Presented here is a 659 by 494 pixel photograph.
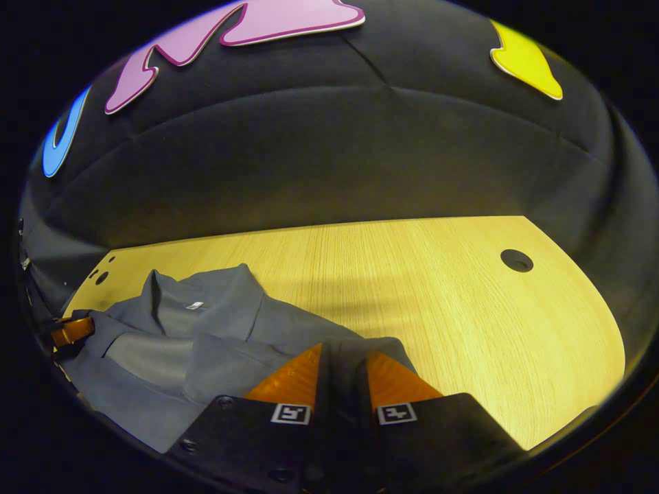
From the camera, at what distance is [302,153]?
0.248m

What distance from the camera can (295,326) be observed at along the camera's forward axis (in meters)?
0.188

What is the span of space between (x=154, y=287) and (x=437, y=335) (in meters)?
0.369

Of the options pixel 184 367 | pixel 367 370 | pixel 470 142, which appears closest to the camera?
pixel 367 370

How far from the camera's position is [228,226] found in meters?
0.350

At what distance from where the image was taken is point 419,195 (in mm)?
294

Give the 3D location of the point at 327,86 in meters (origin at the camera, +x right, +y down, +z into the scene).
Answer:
(-0.004, -0.197, 0.178)

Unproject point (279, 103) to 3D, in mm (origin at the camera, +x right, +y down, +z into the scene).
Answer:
(-57, -182, 192)

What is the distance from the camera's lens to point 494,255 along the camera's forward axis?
22.8cm

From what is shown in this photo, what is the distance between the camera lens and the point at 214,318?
194mm

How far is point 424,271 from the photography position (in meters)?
0.228

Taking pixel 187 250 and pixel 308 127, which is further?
pixel 187 250

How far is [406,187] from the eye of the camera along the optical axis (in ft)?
0.939

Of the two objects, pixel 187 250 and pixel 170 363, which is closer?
pixel 170 363

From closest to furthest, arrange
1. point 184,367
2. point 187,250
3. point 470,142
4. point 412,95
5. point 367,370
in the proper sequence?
point 367,370 → point 184,367 → point 412,95 → point 470,142 → point 187,250

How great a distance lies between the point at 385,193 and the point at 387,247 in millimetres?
89

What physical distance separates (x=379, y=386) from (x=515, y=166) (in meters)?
0.377

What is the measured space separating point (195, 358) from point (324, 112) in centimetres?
31.5

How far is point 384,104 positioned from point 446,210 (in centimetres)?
20.9

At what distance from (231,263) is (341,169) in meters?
0.213

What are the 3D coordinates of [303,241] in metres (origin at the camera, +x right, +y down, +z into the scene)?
(-0.037, -0.008, 0.314)

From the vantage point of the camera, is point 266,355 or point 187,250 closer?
point 266,355

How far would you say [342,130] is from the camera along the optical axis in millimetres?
223
